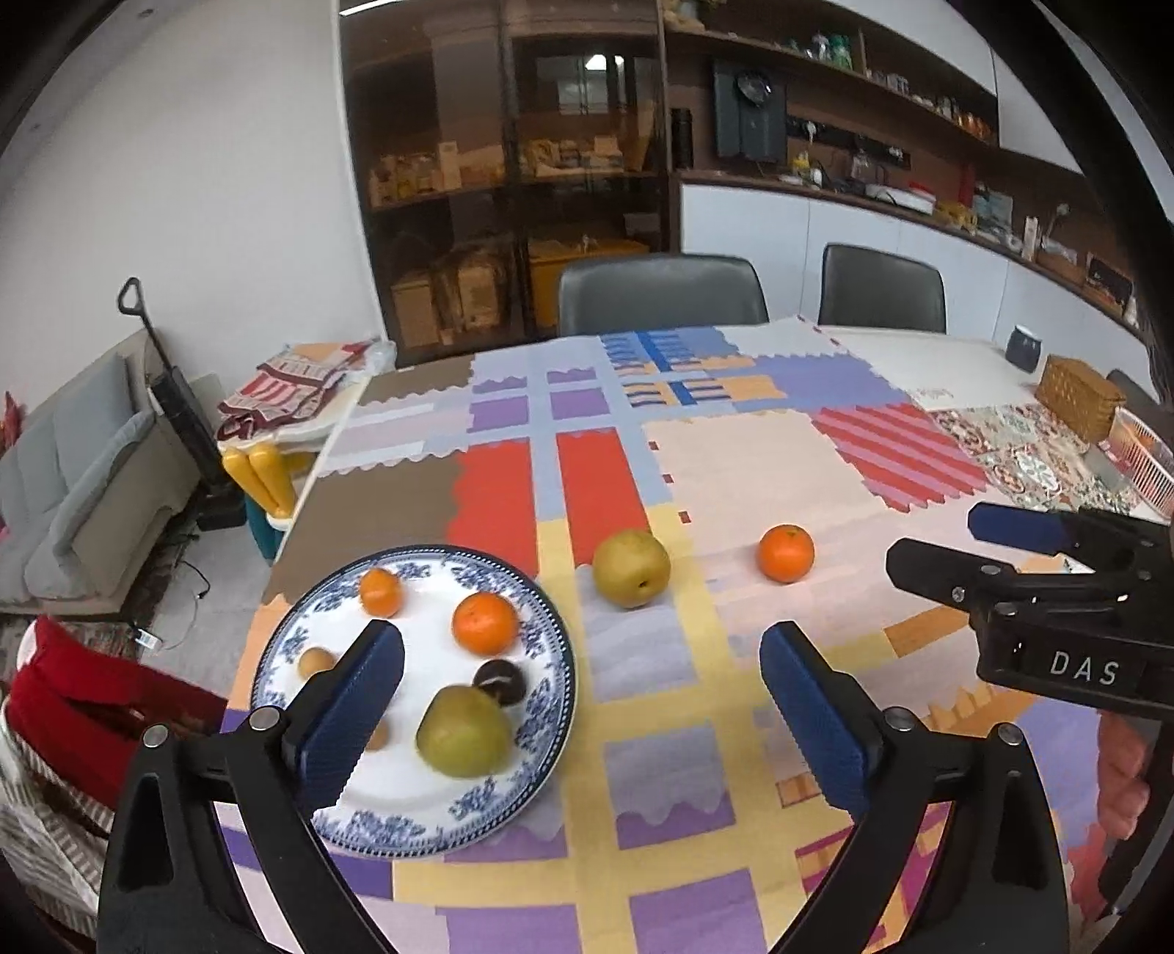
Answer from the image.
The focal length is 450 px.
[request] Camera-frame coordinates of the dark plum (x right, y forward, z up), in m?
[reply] (-0.043, 0.227, -0.098)
